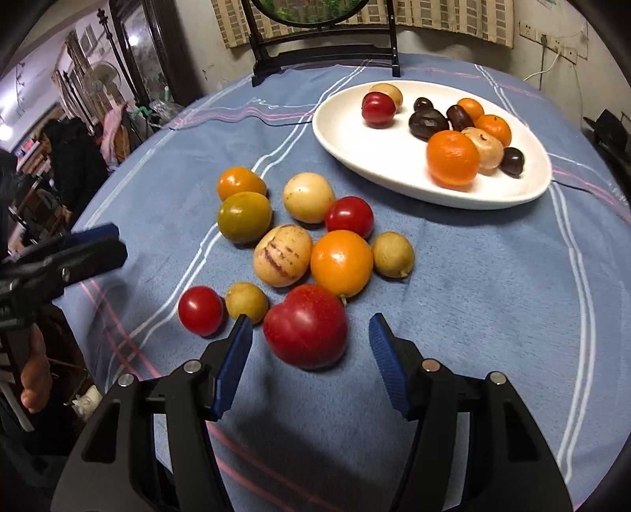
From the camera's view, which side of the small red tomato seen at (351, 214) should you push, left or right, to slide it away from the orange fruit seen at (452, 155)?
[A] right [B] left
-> A
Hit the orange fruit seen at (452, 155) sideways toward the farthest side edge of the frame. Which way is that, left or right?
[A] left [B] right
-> A
